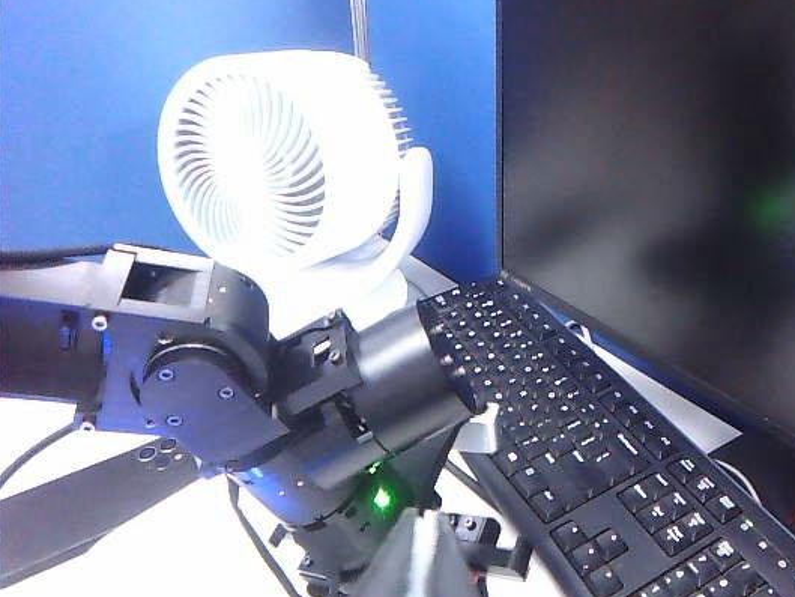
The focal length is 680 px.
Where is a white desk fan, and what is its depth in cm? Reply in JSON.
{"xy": [287, 158], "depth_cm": 58.9}
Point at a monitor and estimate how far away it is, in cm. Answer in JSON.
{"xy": [731, 69], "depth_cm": 33.7}
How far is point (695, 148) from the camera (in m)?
0.369
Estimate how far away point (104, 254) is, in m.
0.273
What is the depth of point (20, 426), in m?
0.596
